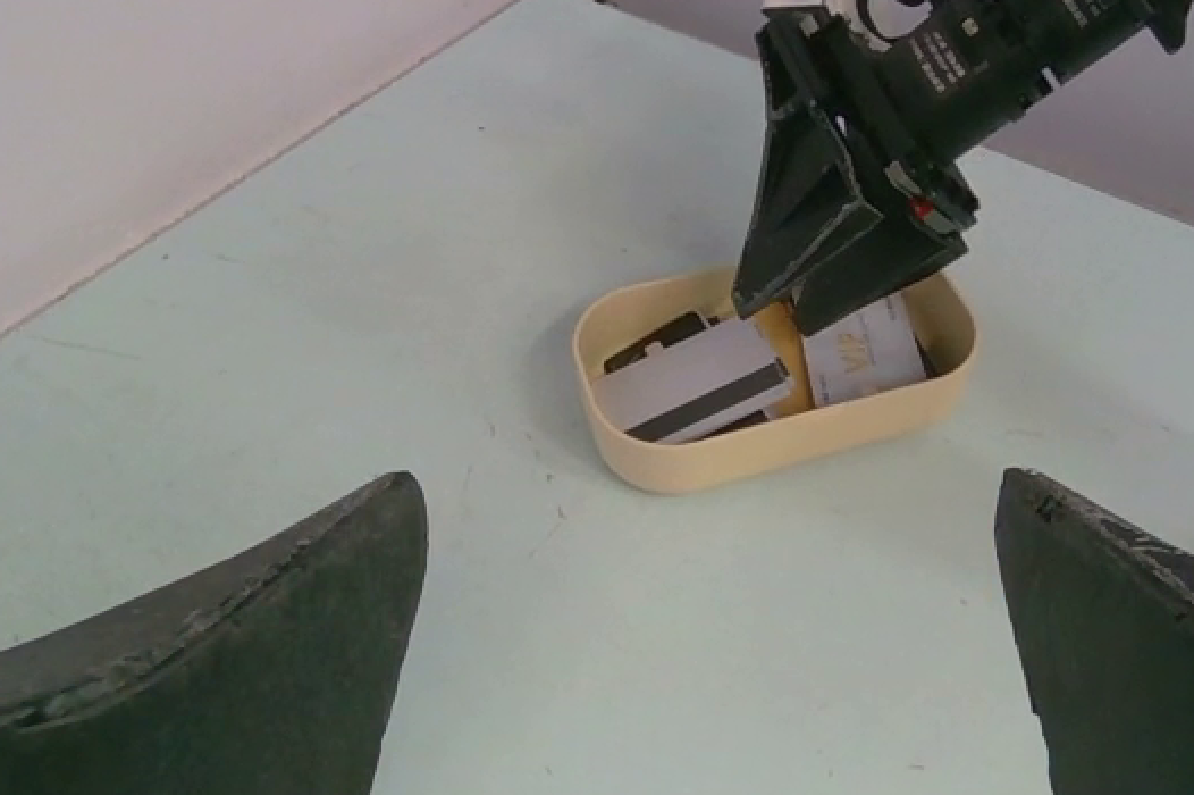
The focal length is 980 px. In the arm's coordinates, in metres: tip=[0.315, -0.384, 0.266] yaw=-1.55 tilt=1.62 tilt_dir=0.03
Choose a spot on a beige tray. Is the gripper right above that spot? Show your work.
Beige tray: at (670, 471)
Where the gripper would land: below the image
Error right in the image ≈ -0.015 m
Error up in the image ≈ 0.170 m
Image right, in the arm's axes = (cos(yaw), sin(yaw)) = (cos(-1.55), sin(-1.55)) = (0.021, -1.000)
Image up, in the arm's axes = (-sin(yaw), cos(yaw)) = (1.000, 0.021)
Move = error right * image right + error up * image up = -0.015 * (0.021, -1.000) + 0.170 * (1.000, 0.021) = (0.170, 0.019) m
New position = tip + move = (0.315, -0.384) + (0.170, 0.019) = (0.485, -0.365) m
Length of the move = sqrt(0.170^2 + 0.019^2) = 0.171 m
Lined up (within 0.02 m)? 0.171 >= 0.02, so no
